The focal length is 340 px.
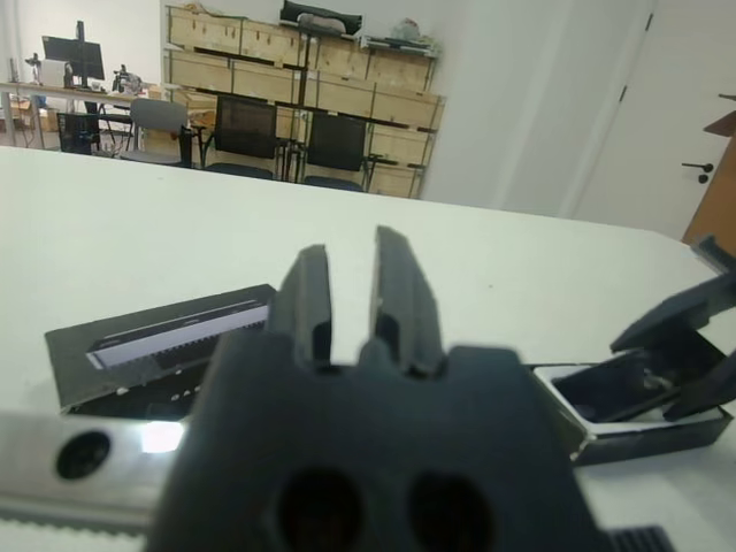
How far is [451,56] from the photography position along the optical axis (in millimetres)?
2313

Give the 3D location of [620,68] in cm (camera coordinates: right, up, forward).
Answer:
(179.7, 138.1, 218.5)

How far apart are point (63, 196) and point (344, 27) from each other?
2422mm

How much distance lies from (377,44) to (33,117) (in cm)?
308.1

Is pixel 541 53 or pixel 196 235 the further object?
pixel 541 53

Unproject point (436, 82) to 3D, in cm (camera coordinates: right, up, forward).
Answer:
(62.4, 137.5, 238.2)

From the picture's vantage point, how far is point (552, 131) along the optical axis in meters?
2.370

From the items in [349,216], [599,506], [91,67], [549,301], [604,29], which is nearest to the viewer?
[599,506]

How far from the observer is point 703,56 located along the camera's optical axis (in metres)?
1.687

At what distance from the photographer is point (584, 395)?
16.8 centimetres

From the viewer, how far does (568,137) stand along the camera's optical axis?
93.33 inches

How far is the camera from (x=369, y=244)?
0.411 meters

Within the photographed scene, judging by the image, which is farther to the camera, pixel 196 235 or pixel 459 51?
pixel 459 51

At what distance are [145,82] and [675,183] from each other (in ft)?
12.464

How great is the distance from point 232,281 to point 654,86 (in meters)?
2.814

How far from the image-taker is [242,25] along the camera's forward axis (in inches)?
89.77

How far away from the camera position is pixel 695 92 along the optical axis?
1724 mm

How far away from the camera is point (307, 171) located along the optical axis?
8.413 feet

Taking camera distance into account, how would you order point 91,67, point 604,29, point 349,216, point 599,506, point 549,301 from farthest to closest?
point 91,67, point 604,29, point 349,216, point 549,301, point 599,506

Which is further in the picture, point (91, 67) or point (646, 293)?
point (91, 67)

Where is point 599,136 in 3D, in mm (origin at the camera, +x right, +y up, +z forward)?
(1761, 990, 2351)

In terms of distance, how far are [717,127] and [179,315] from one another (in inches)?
94.62

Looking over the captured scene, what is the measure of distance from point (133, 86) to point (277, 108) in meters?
1.347
